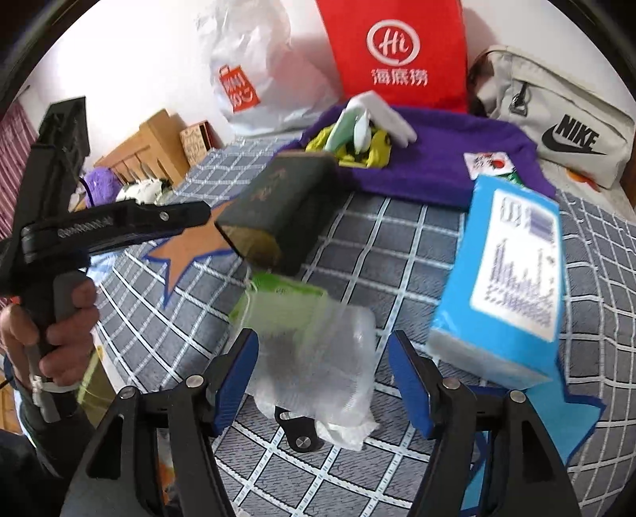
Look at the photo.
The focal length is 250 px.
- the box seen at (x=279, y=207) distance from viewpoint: 196 millimetres
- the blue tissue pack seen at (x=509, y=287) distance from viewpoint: 117 millimetres
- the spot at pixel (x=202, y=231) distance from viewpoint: 307 millimetres
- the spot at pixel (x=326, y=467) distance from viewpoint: 133 millimetres
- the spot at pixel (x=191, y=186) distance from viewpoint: 404 millimetres
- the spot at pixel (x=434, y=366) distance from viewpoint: 82 millimetres
